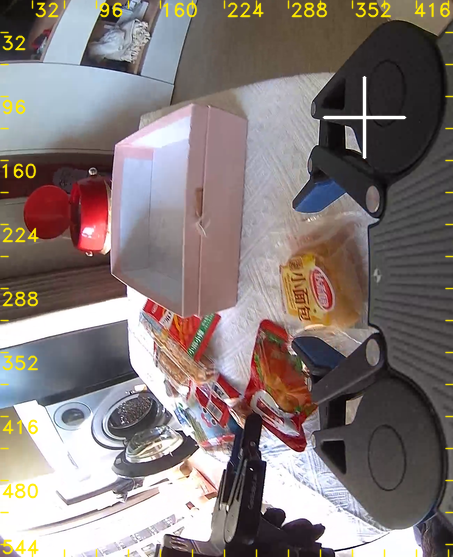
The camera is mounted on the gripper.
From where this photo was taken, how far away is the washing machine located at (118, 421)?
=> Close to 1168mm.
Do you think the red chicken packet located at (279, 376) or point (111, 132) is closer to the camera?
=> The closer one is the red chicken packet located at (279, 376).
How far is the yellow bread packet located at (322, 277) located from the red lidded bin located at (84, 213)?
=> The distance is about 732mm.
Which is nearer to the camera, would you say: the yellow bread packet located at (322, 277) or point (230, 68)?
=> Closer: the yellow bread packet located at (322, 277)
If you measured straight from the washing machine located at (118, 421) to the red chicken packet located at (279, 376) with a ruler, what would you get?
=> Best guess: 1356mm.
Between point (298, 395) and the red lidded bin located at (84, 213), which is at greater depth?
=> the red lidded bin located at (84, 213)
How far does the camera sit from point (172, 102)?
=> It's roughly 1185mm from the lens.
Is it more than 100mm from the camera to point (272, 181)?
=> yep
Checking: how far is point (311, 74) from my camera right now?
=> It's 172mm away.
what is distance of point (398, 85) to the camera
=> 38mm or so.
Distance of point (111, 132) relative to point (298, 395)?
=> Estimated: 1337mm.
